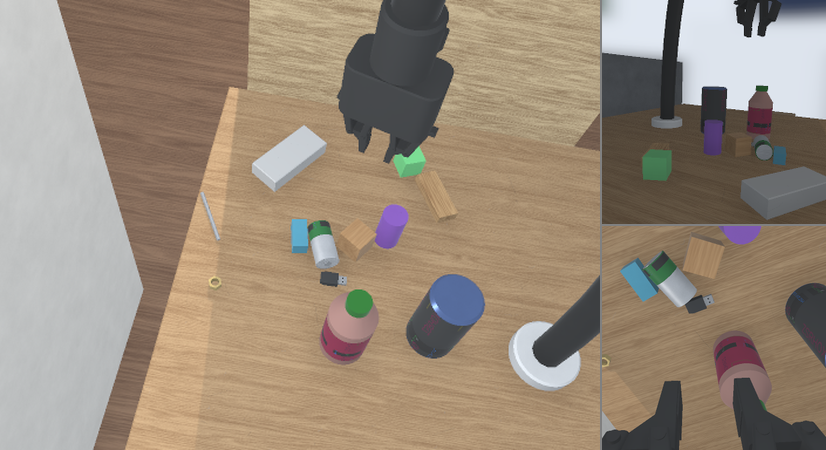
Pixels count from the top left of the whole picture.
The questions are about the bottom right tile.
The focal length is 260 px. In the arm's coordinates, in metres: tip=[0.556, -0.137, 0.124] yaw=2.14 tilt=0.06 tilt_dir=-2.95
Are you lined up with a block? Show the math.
Block: at (639, 279)
Spot straight below the gripper: (695, 272)
Error right in the image ≈ -0.066 m
Error up in the image ≈ -0.011 m
Image right, in the arm's axes = (cos(yaw), sin(yaw)) = (cos(2.14), sin(2.14)) = (-0.539, 0.842)
Image up, in the arm's axes = (-sin(yaw), cos(yaw)) = (-0.842, -0.539)
Move = error right · image right + error up · image up = -0.066 · (-0.539, 0.842) + (-0.011) · (-0.842, -0.539) = (0.045, -0.050) m
Target = tip + move = (0.556, -0.137) + (0.045, -0.050) = (0.601, -0.187) m
Length of the move = √(0.045² + (-0.050)²) = 0.067 m
Lined up (within 0.02 m)? 0.067 ≥ 0.02, so no
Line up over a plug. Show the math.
Plug: at (699, 303)
Spot straight below the gripper: (695, 272)
Error right in the image ≈ 0.004 m
Error up in the image ≈ -0.049 m
Image right, in the arm's axes = (cos(yaw), sin(yaw)) = (cos(2.14), sin(2.14)) = (-0.539, 0.842)
Image up, in the arm's axes = (-sin(yaw), cos(yaw)) = (-0.842, -0.539)
Move = error right · image right + error up · image up = 0.004 · (-0.539, 0.842) + (-0.049) · (-0.842, -0.539) = (0.039, 0.030) m
Target = tip + move = (0.556, -0.137) + (0.039, 0.030) = (0.595, -0.107) m
Length of the move = √(0.039² + 0.030²) = 0.049 m
Lined up before the move (within 0.02 m)? 0.049 ≥ 0.02, so no
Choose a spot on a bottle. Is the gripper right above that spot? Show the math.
Bottle: at (739, 364)
Spot straight below the gripper: (695, 272)
Error right in the image ≈ 0.046 m
Error up in the image ≈ -0.097 m
Image right, in the arm's axes = (cos(yaw), sin(yaw)) = (cos(2.14), sin(2.14)) = (-0.539, 0.842)
Image up, in the arm's axes = (-sin(yaw), cos(yaw)) = (-0.842, -0.539)
Move = error right · image right + error up · image up = 0.046 · (-0.539, 0.842) + (-0.097) · (-0.842, -0.539) = (0.057, 0.091) m
Target = tip + move = (0.556, -0.137) + (0.057, 0.091) = (0.613, -0.046) m
Length of the move = √(0.057² + 0.091²) = 0.107 m
Lined up (within 0.02 m)? 0.107 ≥ 0.02, so no
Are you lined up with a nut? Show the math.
Nut: at (602, 362)
Spot straight below the gripper: (695, 272)
Error right in the image ≈ -0.138 m
Error up in the image ≈ -0.138 m
Image right, in the arm's axes = (cos(yaw), sin(yaw)) = (cos(2.14), sin(2.14)) = (-0.539, 0.842)
Image up, in the arm's axes = (-sin(yaw), cos(yaw)) = (-0.842, -0.539)
Move = error right · image right + error up · image up = -0.138 · (-0.539, 0.842) + (-0.138) · (-0.842, -0.539) = (0.191, -0.042) m
Target = tip + move = (0.556, -0.137) + (0.191, -0.042) = (0.747, -0.179) m
Length of the move = √(0.191² + (-0.042)²) = 0.196 m
Lined up (within 0.02 m)? 0.196 ≥ 0.02, so no
